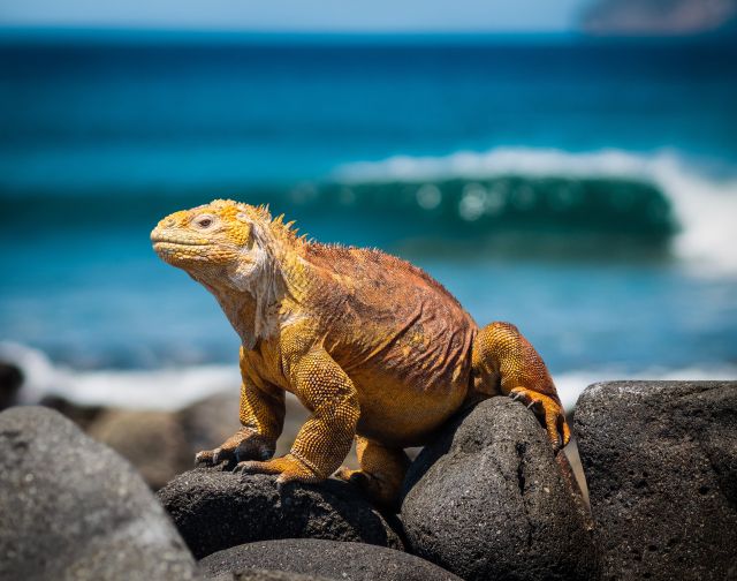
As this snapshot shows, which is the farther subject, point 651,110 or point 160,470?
point 651,110

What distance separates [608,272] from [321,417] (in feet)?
56.7

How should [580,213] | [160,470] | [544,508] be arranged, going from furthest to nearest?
[580,213] > [160,470] > [544,508]

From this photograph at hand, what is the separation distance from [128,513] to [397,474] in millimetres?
3013

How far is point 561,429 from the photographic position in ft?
22.8

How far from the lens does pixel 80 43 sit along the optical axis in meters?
55.2

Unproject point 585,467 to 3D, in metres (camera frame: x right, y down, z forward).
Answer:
(1.24, 1.01, 6.43)

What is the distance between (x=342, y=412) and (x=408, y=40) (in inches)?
2035

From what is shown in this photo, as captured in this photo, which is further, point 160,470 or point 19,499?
point 160,470

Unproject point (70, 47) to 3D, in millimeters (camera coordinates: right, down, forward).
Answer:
(-13994, -11395, 52688)

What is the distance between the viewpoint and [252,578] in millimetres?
5000

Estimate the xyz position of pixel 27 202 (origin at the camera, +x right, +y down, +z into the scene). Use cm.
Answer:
(-912, -235, 2994)

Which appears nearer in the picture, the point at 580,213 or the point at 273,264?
the point at 273,264

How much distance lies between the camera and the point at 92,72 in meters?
46.0

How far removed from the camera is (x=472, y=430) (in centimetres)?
665

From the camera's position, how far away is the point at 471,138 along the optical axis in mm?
35188

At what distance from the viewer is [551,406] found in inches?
272

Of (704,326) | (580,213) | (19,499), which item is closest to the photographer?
(19,499)

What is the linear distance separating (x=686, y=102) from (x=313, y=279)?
114ft

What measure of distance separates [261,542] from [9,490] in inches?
78.5

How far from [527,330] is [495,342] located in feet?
35.9

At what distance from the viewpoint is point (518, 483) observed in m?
6.26

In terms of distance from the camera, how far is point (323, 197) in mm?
29125
